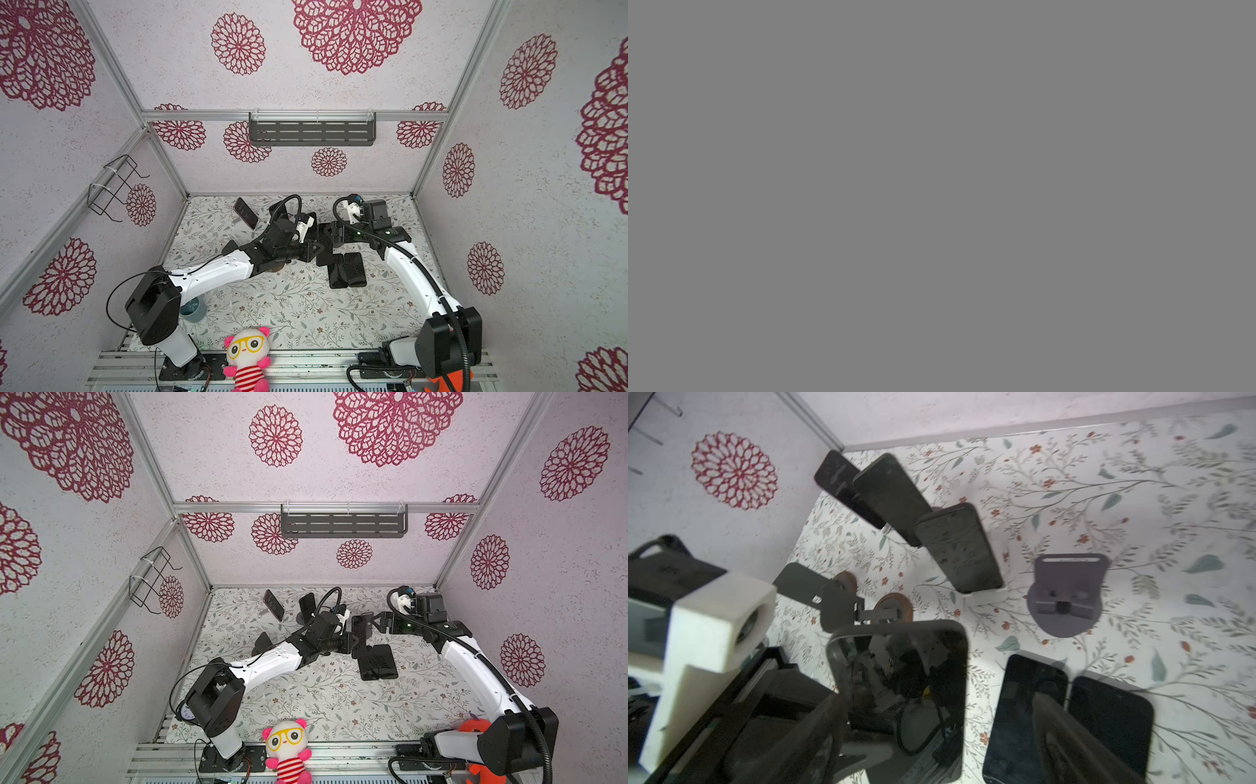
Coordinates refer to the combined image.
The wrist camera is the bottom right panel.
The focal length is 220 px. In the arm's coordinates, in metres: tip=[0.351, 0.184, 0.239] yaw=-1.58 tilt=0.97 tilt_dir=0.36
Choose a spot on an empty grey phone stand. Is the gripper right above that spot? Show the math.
Empty grey phone stand: pixel (1067, 592)
Going straight down, the gripper lands at: (965, 702)
Error right in the image ~ 0.070 m
Error up in the image ~ 0.090 m
Image right, in the arm's axes = (cos(yaw), sin(yaw)) = (cos(-1.58), sin(-1.58)) = (-0.009, -1.000)
Image up, in the arm's axes = (-sin(yaw), cos(yaw)) = (1.000, -0.009)
Move = error right * image right + error up * image up = 0.070 * (-0.009, -1.000) + 0.090 * (1.000, -0.009) = (0.089, -0.071) m
Target = tip + move = (0.351, 0.184) + (0.089, -0.071) = (0.440, 0.113) m
Distance to move = sqrt(0.089**2 + (-0.071)**2) = 0.114 m
Lined up (within 0.02 m)? 0.114 >= 0.02, so no
